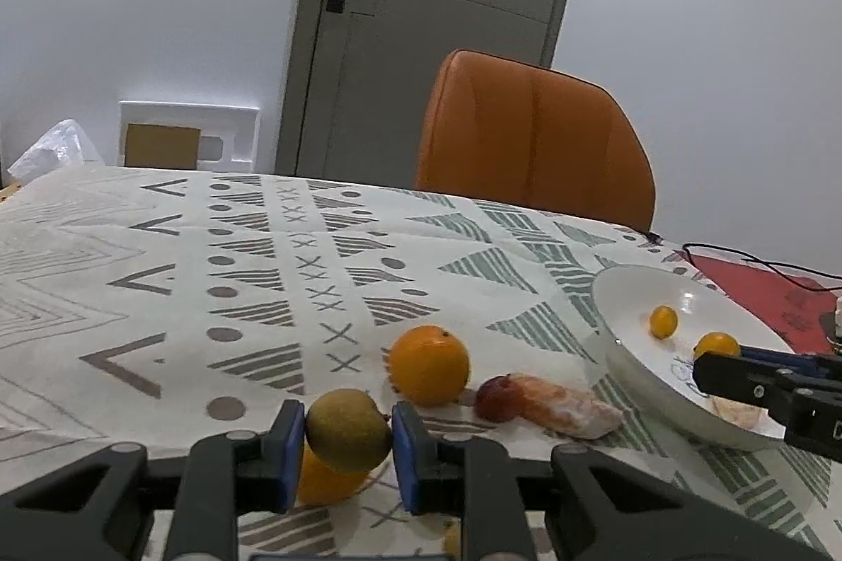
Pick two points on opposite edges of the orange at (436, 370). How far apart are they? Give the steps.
Actual size ≈ 4.3 cm
Edge pixels: (395, 342), (463, 389)
Size in pixels = sqrt((463 - 395)^2 + (389 - 342)^2) = 83 px
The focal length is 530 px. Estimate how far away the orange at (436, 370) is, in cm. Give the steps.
Depth = focal length * actual size / size in pixels = 530 * 4.3 / 83 = 27.5 cm
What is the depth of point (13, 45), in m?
1.34
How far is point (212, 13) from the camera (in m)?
1.44
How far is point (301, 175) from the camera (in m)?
1.74
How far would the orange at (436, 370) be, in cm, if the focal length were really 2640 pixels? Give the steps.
Depth = focal length * actual size / size in pixels = 2640 * 4.3 / 83 = 136.8 cm
